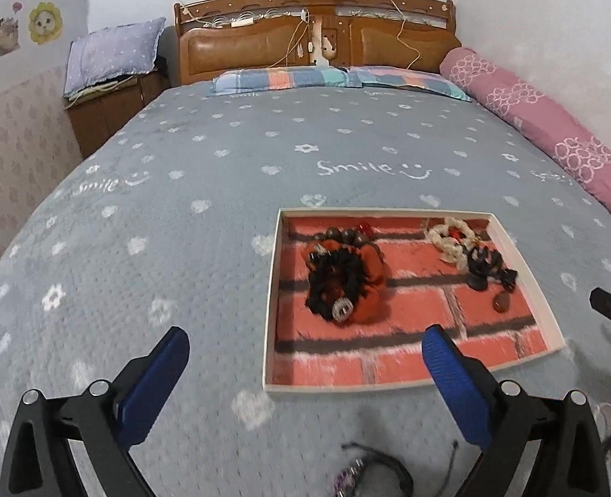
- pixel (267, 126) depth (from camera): 74 cm
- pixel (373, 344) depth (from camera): 27 cm
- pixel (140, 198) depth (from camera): 48 cm
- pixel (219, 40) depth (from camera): 128 cm
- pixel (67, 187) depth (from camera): 55 cm
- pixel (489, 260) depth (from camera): 31 cm
